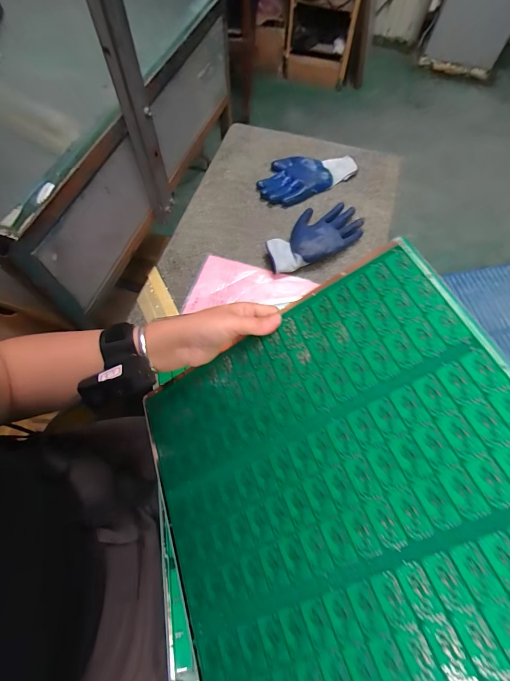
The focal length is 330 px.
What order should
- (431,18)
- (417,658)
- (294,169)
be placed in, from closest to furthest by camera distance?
(417,658), (294,169), (431,18)

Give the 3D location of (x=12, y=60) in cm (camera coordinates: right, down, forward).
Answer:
(-34.6, -39.9, 46.9)

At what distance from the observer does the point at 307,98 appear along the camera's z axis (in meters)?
1.582

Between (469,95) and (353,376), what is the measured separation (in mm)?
2144

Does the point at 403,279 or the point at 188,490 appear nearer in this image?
the point at 403,279

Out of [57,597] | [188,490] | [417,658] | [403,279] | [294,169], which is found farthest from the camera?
[294,169]

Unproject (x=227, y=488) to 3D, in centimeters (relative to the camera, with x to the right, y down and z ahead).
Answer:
(-2.8, 15.1, 33.6)

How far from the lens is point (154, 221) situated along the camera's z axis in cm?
58.9

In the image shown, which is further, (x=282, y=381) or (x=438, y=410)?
(x=282, y=381)

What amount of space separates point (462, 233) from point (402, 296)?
49.73 inches

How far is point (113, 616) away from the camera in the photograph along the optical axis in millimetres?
382

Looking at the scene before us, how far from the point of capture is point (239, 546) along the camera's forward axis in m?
0.313

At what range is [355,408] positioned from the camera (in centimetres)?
30.3

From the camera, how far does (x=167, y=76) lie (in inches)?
20.25

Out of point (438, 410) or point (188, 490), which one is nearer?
point (438, 410)

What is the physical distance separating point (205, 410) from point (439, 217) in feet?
4.431

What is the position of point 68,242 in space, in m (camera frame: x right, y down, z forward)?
(-0.238, -0.125, 0.421)

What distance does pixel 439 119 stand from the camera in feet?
5.156

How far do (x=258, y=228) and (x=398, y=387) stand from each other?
0.471m

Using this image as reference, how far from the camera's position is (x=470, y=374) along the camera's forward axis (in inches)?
10.72

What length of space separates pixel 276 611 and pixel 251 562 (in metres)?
0.041

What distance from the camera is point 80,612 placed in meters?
0.412

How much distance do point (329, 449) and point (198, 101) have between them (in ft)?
2.140
